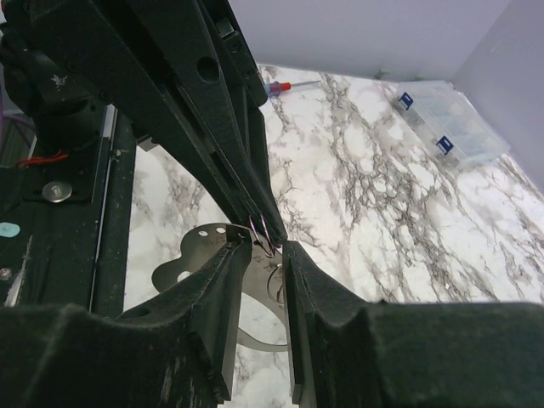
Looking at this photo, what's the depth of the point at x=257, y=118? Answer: 18.7 cm
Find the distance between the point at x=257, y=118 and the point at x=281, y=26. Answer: 54.5 cm
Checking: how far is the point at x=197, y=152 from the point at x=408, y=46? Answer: 75.2 cm
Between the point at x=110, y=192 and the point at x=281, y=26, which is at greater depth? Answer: the point at x=281, y=26
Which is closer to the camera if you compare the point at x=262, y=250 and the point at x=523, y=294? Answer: the point at x=262, y=250
